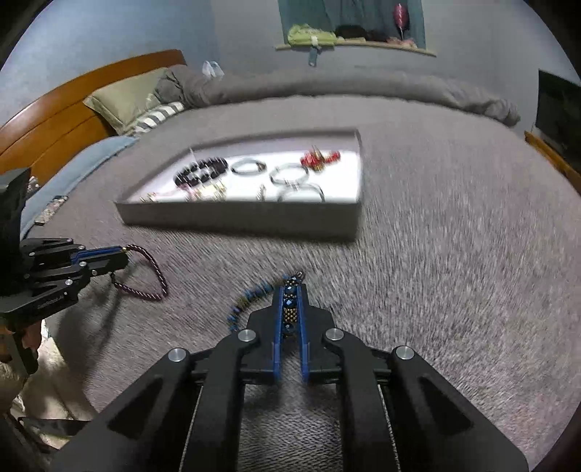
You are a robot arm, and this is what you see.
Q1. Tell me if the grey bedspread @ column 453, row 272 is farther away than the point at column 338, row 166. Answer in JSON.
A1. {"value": false}

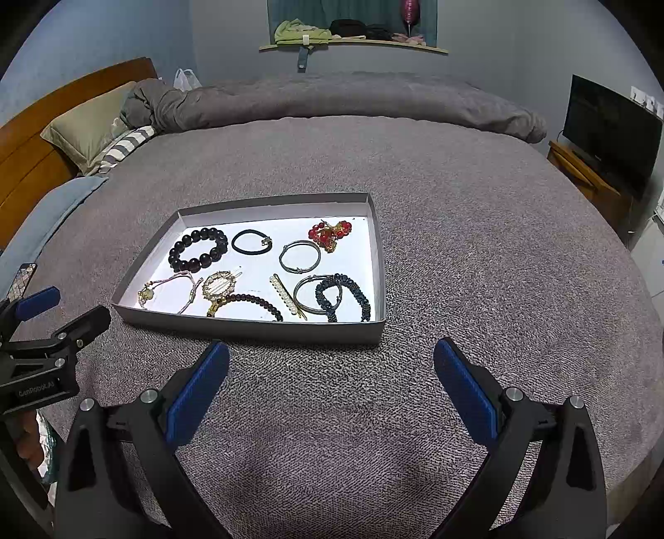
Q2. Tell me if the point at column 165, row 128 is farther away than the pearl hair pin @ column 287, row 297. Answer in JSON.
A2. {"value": true}

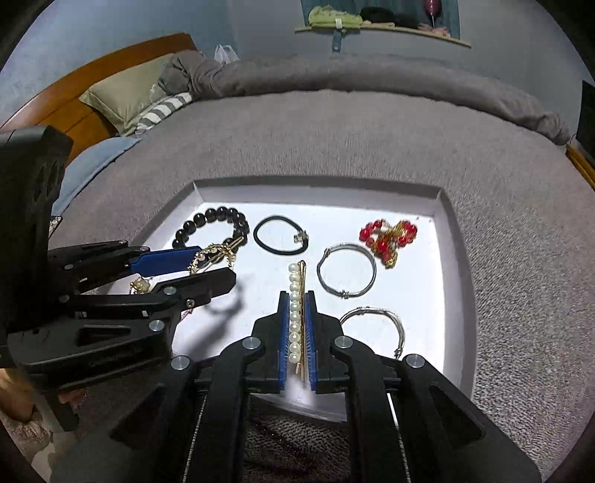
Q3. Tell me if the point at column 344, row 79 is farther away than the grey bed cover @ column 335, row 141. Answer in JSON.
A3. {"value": true}

